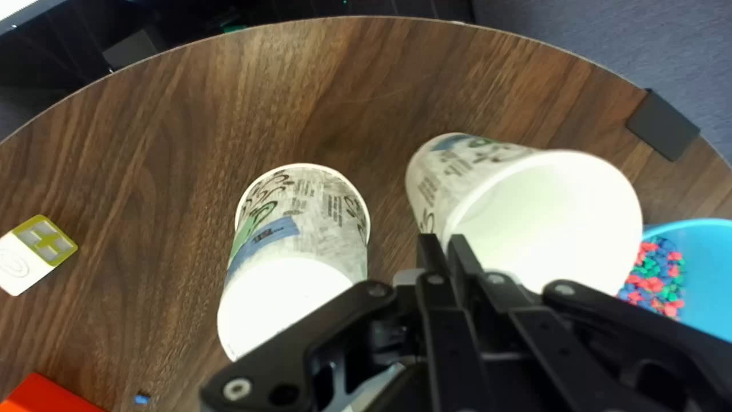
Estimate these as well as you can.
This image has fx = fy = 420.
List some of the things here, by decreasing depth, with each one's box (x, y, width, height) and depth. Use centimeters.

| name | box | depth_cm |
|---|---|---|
| red and blue beads | [617, 237, 69, 83] | 32.8 |
| blue bowl | [643, 219, 89, 123] | 29.5 |
| white and yellow box | [0, 215, 78, 81] | 23.7 |

